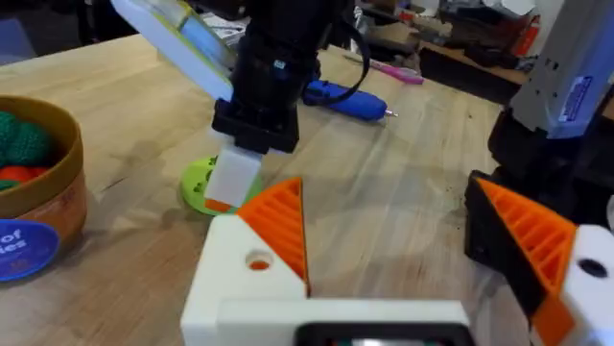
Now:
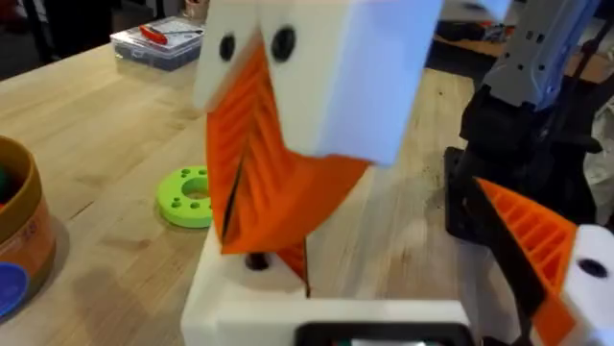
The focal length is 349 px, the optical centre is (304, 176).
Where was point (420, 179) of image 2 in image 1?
[442, 198]
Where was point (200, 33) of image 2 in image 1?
[239, 30]
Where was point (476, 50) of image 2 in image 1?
[508, 79]
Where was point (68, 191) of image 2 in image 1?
[101, 165]
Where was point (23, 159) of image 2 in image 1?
[70, 128]
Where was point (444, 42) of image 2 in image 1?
[475, 66]
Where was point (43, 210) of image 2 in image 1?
[81, 179]
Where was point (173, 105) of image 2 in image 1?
[207, 96]
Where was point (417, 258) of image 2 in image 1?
[433, 274]
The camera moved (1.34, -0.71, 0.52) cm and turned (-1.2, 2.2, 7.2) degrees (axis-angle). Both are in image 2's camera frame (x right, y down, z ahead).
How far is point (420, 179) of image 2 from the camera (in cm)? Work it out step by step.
Same point in image 1: (442, 198)
Lens distortion: small
Without the rotation = (442, 198) rotated by (1.2, -2.2, -7.2) degrees = (428, 174)
Shift in x = 428 − 420 = 8 px, too small to triangulate
Estimated depth ≈ 49.5 cm
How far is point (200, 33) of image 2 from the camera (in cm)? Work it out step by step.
Same point in image 1: (239, 30)
Lens distortion: small
Without the rotation = (239, 30) rotated by (1.2, -2.2, -7.2) degrees = (206, 30)
Shift in x = 206 − 200 = 6 px, too small to triangulate
Estimated depth ≈ 74.0 cm
